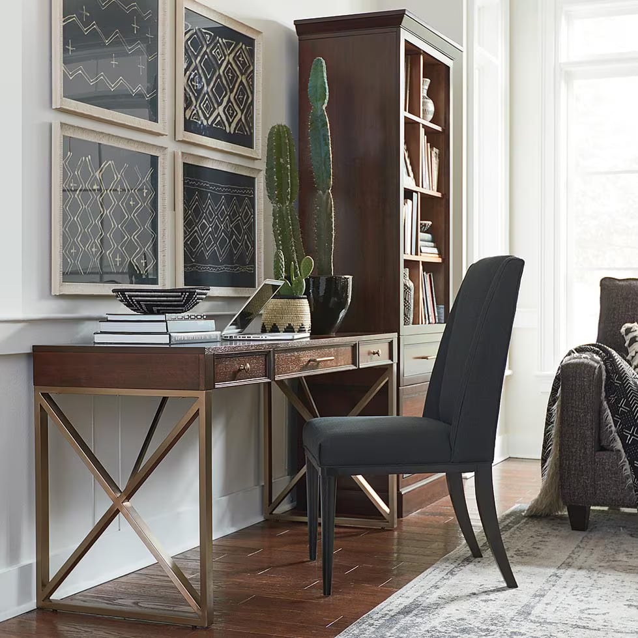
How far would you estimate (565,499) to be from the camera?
3715 millimetres

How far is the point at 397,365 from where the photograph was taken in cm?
402

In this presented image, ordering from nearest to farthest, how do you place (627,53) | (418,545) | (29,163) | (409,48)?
1. (29,163)
2. (418,545)
3. (409,48)
4. (627,53)

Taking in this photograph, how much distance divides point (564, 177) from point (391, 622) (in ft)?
12.3

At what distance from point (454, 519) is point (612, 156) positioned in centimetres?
271

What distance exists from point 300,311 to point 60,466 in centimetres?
97

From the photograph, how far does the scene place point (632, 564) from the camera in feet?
10.5

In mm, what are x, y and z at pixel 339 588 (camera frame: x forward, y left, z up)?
(2963, -63, -811)

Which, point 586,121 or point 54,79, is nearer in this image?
point 54,79

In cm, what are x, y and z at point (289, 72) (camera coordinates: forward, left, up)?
(423, 13, 106)

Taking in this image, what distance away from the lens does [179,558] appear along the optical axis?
11.0 feet

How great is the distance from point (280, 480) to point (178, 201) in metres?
1.36

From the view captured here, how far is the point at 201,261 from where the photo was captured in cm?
355

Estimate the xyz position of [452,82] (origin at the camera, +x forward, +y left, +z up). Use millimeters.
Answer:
(4926, -669, 1185)

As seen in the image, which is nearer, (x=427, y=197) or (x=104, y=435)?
(x=104, y=435)

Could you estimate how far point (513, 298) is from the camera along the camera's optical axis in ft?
9.54

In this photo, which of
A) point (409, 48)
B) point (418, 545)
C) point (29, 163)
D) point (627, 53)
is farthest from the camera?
point (627, 53)

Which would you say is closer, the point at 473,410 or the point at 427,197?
the point at 473,410

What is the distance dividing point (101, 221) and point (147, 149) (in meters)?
0.35

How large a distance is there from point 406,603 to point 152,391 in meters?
0.94

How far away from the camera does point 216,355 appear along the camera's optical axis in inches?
103

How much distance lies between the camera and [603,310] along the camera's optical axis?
4332 mm

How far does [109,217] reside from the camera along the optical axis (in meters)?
3.07
